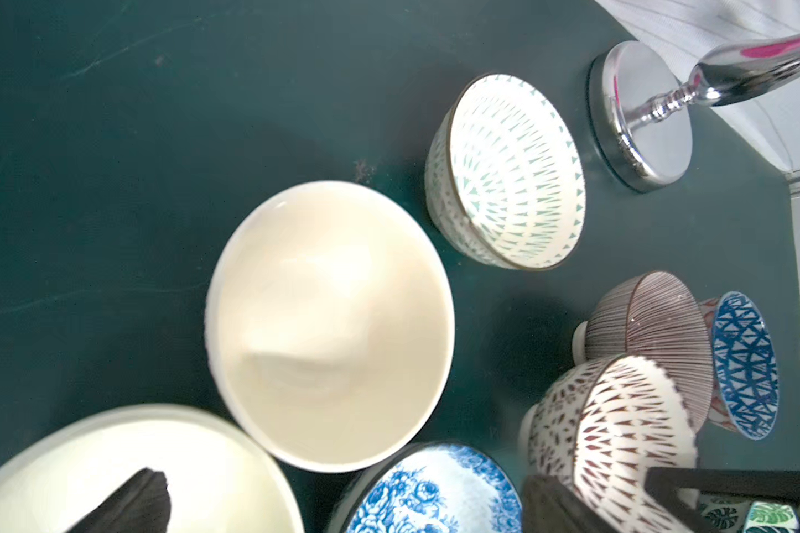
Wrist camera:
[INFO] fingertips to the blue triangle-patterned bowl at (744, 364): 43.1 centimetres
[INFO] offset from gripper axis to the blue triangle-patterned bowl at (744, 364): right 35.9 centimetres and down 12.1 centimetres
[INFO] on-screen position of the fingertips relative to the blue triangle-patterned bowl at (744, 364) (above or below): below
